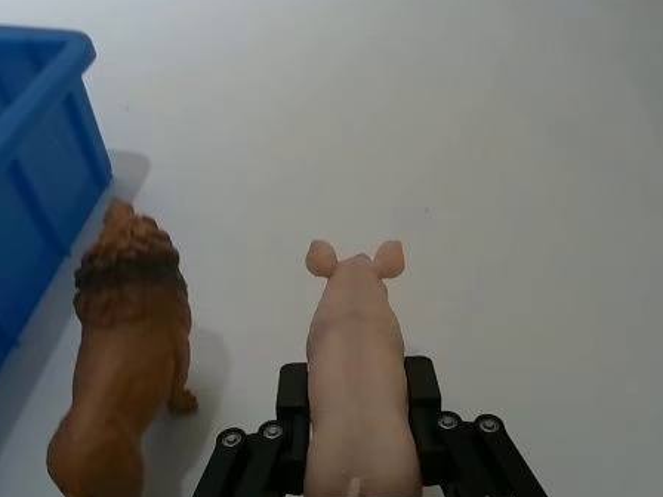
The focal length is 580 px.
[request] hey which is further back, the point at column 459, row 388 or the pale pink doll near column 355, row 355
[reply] the point at column 459, row 388
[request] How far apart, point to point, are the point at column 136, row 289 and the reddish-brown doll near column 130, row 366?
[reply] 0.023 metres
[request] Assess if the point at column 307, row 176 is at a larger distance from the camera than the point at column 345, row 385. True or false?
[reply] true
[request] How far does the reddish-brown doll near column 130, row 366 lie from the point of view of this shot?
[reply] 0.163 metres
